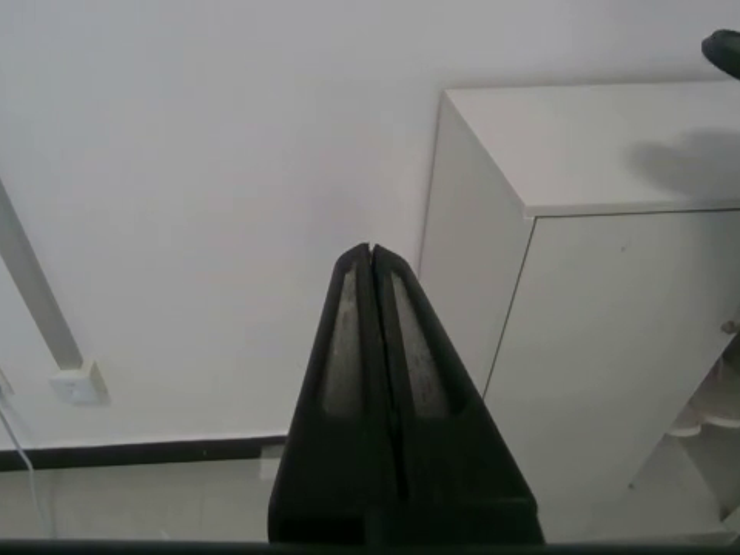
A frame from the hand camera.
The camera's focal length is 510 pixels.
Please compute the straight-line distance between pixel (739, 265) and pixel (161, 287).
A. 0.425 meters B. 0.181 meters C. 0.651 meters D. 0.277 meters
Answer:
C
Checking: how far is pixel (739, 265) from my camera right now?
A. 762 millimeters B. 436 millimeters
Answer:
B
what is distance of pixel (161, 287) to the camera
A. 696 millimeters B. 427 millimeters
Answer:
A
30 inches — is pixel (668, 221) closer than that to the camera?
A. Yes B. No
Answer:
A
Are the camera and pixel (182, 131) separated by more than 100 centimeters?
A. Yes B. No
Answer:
B
